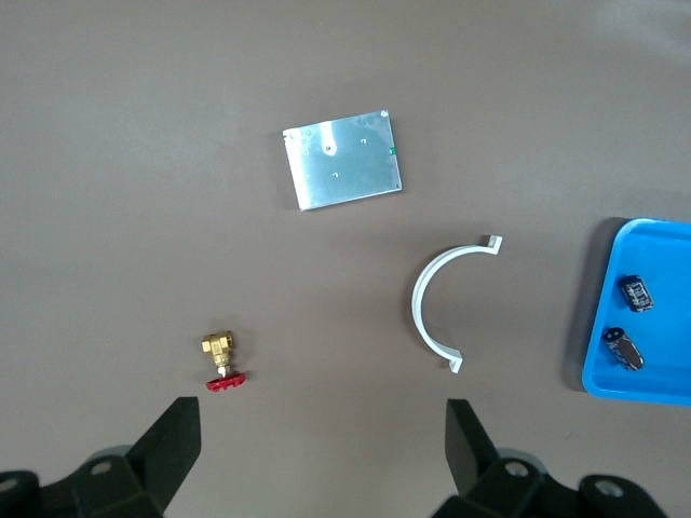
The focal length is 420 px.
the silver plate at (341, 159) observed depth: 51.3cm
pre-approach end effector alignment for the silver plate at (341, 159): 0.1cm right, 15.9cm up
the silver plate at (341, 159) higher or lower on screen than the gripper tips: higher
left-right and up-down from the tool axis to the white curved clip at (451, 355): 15.3cm right, 10.2cm down
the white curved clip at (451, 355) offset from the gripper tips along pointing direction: 41.0cm
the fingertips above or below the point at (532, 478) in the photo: above
